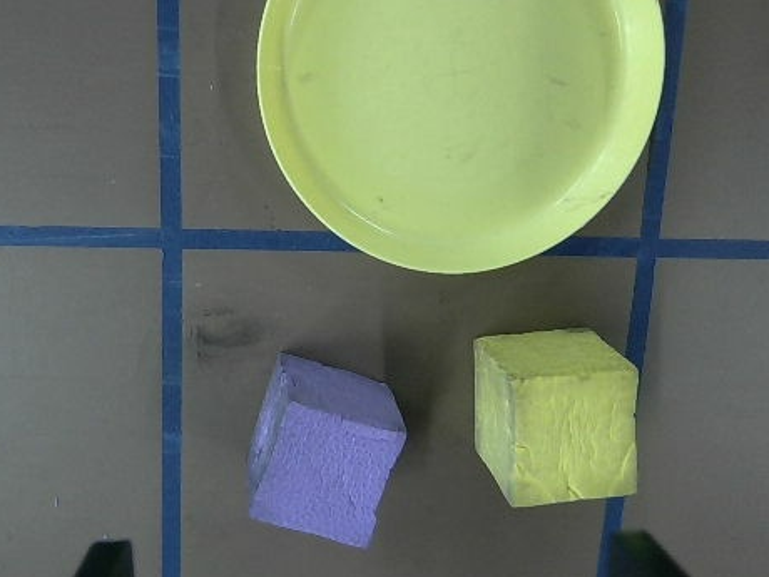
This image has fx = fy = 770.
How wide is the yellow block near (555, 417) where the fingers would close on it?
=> 7.8 centimetres
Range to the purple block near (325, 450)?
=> 33.6 centimetres
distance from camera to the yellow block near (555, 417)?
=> 34.1 centimetres
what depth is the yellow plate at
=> 36.1 centimetres
